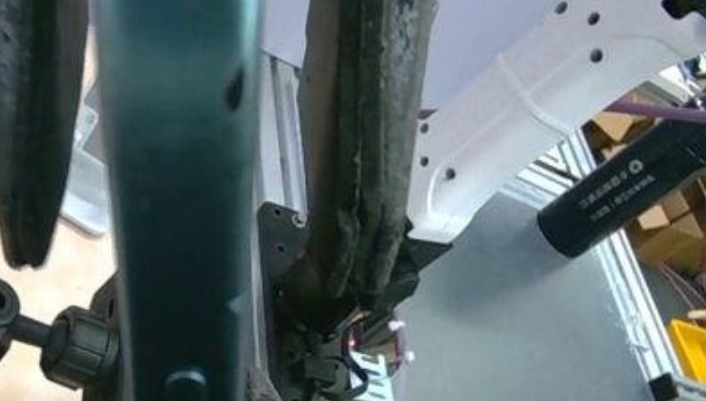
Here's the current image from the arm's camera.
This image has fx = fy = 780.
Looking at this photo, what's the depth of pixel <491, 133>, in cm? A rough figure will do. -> approximately 49 centimetres
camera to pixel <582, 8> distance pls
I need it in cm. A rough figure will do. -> approximately 46 centimetres
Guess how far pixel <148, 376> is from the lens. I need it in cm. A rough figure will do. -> approximately 6 centimetres
